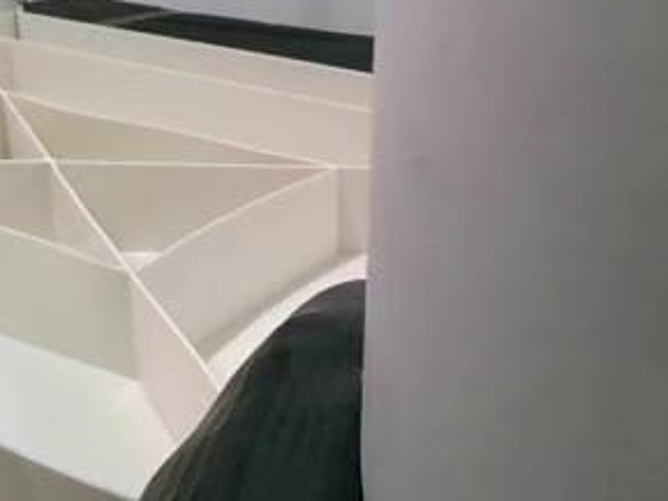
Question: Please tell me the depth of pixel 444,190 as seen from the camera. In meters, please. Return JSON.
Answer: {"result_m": 0.05}

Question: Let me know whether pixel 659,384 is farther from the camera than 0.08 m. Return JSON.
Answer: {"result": false}

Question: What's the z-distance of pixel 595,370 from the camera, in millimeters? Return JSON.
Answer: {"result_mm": 50}

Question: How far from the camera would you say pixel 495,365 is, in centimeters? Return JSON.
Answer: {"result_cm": 5}

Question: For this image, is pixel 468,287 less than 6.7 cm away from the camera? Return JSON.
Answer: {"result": true}

